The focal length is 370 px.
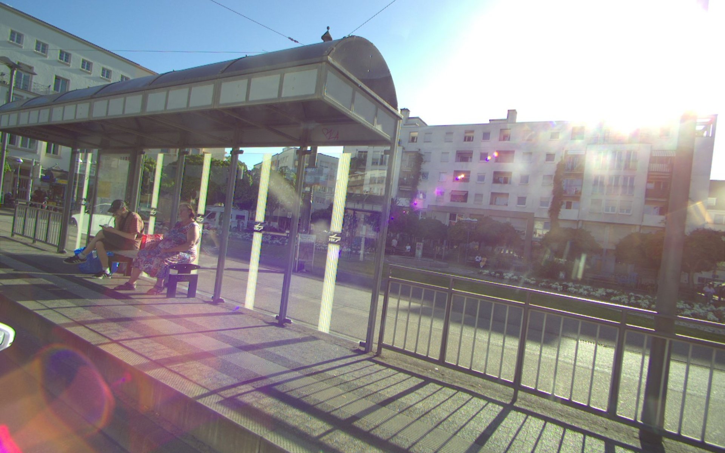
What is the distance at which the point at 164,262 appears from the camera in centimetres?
513

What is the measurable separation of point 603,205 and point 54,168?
56.7m

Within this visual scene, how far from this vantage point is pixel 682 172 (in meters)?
2.83

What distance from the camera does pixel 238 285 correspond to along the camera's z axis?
7.76m

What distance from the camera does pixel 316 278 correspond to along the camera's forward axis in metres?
11.7

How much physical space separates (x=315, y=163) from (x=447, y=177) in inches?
1742

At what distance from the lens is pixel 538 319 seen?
9.36 metres

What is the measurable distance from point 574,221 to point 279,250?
40.1 meters

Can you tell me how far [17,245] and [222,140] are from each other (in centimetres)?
669

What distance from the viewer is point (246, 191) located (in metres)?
47.1

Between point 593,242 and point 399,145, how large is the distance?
4248cm

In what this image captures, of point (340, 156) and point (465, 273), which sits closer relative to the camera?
point (340, 156)

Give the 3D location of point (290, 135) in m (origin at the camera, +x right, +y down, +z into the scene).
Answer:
(-0.99, -1.29, 4.95)

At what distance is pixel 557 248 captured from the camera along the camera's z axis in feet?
93.5

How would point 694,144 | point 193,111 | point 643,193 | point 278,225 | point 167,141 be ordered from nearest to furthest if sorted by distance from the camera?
point 694,144, point 193,111, point 167,141, point 643,193, point 278,225

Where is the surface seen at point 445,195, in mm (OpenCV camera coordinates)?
(11798, -5779, 54324)

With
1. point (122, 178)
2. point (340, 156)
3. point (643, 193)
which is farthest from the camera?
point (643, 193)

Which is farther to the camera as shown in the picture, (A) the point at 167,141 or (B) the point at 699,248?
(B) the point at 699,248

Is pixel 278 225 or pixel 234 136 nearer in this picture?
pixel 234 136

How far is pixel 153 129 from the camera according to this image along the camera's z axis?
21.0 ft

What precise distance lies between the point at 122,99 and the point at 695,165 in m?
5.80

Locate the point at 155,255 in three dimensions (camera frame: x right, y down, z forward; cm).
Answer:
(-295, 25, 526)

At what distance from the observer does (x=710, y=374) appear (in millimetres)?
6096
